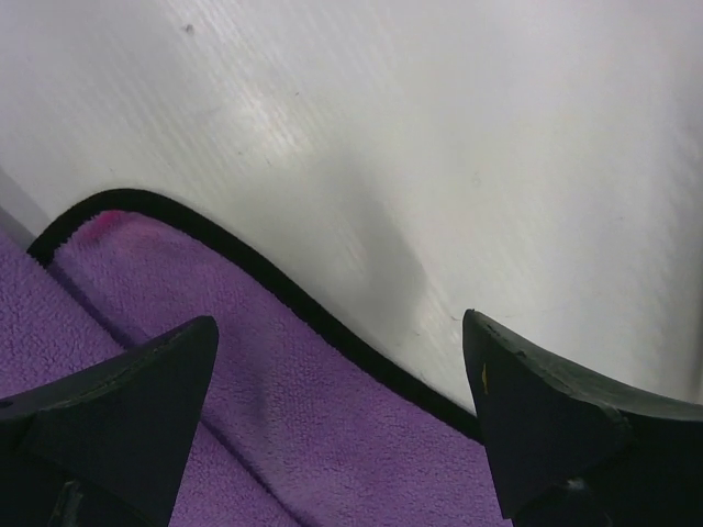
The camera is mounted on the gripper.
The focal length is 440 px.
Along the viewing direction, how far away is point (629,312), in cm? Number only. 18.9
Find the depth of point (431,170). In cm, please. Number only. 16.8
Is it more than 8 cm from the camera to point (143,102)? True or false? true
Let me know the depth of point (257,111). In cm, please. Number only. 15.7
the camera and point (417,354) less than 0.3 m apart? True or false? true
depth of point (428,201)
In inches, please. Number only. 6.7
